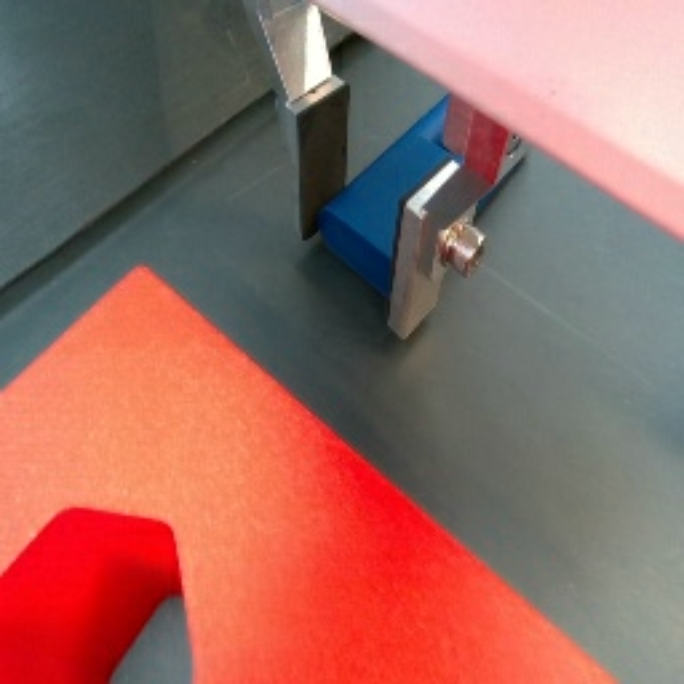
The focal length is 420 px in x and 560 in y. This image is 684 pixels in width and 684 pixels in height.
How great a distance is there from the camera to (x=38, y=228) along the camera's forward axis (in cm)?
15.2

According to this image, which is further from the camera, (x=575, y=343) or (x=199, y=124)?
(x=199, y=124)

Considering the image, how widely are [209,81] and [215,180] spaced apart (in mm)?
34

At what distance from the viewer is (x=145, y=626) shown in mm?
105

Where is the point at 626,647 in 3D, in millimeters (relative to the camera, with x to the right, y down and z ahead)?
(72, 56, 102)

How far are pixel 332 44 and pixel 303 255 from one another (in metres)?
0.110

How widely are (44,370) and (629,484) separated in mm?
150

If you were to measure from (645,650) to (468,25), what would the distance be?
11.4 cm

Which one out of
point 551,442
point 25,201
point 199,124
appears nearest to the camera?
point 551,442

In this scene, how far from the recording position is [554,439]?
0.416 feet

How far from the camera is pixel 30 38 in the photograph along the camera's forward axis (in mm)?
150

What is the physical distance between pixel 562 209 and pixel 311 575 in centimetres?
16.3

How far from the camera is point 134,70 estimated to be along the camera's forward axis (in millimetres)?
169

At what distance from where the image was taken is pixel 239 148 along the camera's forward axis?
195 millimetres

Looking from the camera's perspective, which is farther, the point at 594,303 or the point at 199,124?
the point at 199,124

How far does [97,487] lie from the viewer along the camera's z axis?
0.069 meters

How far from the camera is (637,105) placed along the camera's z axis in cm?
5.2

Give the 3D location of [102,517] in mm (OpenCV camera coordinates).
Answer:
(-39, 22, 70)

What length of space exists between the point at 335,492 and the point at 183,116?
0.159 m

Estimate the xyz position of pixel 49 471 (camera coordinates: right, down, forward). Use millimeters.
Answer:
(-49, 16, 71)

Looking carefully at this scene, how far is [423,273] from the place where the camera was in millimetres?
116

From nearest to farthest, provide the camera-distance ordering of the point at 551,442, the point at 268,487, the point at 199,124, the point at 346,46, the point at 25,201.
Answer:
the point at 268,487 < the point at 551,442 < the point at 25,201 < the point at 199,124 < the point at 346,46
